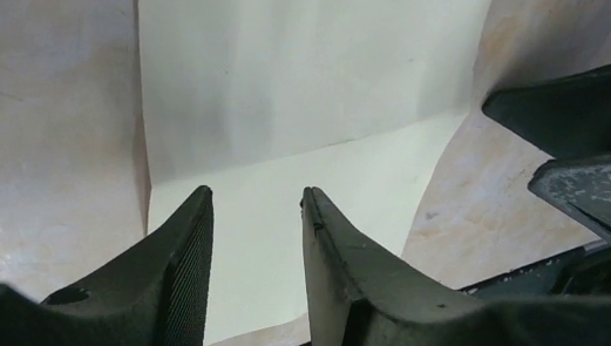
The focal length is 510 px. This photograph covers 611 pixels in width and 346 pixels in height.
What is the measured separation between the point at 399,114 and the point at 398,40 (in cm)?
3.6

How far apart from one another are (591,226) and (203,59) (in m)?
0.153

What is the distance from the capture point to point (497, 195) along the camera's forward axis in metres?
0.306

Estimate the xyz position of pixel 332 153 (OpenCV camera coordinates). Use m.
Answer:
(0.010, -0.008, 0.205)

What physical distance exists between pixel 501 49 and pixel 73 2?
0.589ft

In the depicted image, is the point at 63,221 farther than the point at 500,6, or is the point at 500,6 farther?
the point at 500,6

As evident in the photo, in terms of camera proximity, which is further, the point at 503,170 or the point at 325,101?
the point at 503,170

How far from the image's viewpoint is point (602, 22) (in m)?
0.257

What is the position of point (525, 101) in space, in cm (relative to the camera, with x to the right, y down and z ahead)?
(10.0, -3.3, 24.0)

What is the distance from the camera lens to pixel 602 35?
26.5 cm

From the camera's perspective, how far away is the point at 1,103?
12.3 centimetres

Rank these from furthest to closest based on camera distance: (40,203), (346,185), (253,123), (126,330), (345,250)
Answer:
(346,185), (253,123), (40,203), (345,250), (126,330)

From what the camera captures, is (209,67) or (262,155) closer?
(209,67)

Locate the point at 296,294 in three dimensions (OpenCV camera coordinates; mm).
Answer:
(-5, 59, 252)

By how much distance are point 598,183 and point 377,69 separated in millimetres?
87

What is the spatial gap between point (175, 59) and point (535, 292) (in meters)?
0.389

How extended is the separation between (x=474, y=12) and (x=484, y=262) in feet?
0.662

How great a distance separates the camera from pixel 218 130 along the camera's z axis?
167 millimetres

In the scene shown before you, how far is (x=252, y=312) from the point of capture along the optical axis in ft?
0.792

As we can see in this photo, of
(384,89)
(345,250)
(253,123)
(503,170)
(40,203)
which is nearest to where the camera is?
(345,250)

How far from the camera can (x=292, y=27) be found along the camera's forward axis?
15.9 cm

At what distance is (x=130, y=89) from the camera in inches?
5.56

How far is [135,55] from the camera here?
136 mm
